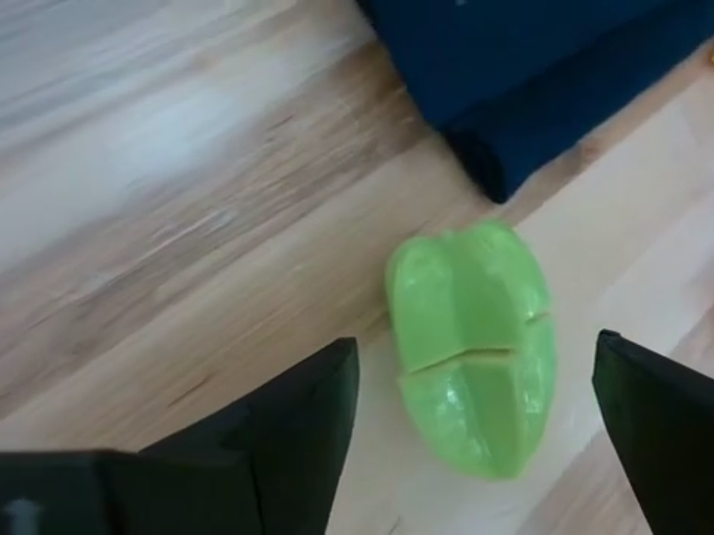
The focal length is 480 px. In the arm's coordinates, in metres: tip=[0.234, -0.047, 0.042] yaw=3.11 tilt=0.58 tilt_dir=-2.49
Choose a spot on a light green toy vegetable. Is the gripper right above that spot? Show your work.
Light green toy vegetable: at (472, 349)
Spot straight below the gripper: (429, 344)
Error right in the picture ≈ 0.011 m
Error up in the picture ≈ -0.002 m
Picture right, in the arm's axes = (cos(yaw), sin(yaw)) = (cos(3.11), sin(3.11)) = (-1.000, 0.032)
Picture up, in the arm's axes = (-sin(yaw), cos(yaw)) = (-0.032, -1.000)
Move = error right * picture right + error up * picture up = 0.011 * (-1.000, 0.032) + (-0.002) * (-0.032, -1.000) = (-0.011, 0.002) m
New position = tip + move = (0.234, -0.047) + (-0.011, 0.002) = (0.223, -0.045) m
Length of the move = sqrt((-0.011)^2 + 0.002^2) = 0.011 m
Lined up (within 0.02 m)? 0.011 < 0.02, so yes
